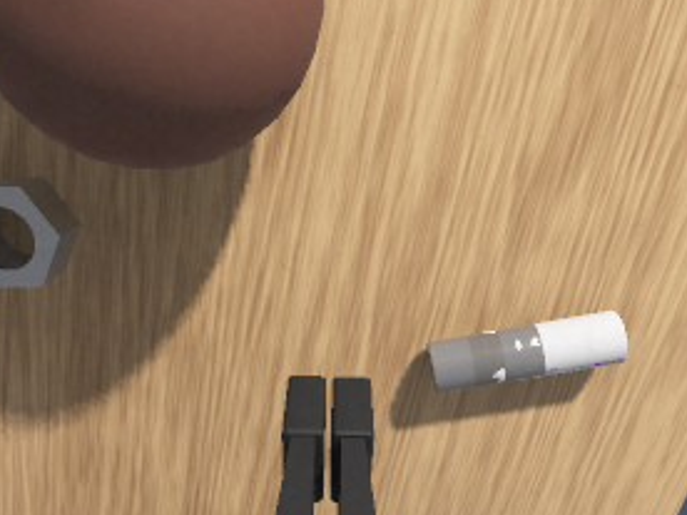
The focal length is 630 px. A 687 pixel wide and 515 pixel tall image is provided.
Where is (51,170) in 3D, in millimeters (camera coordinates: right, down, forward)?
(-77, -22, 166)

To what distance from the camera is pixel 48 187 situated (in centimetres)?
16.5

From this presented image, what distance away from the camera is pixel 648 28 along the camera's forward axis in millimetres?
155

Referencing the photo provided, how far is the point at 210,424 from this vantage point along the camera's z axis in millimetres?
187

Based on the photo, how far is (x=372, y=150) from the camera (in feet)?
0.536

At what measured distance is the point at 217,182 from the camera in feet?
0.546

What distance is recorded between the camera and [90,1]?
93 mm

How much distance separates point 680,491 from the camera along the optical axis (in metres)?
0.190

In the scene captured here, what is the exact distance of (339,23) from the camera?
156mm

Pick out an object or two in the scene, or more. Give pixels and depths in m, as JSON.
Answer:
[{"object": "battery", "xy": [528, 352], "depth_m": 0.163}]
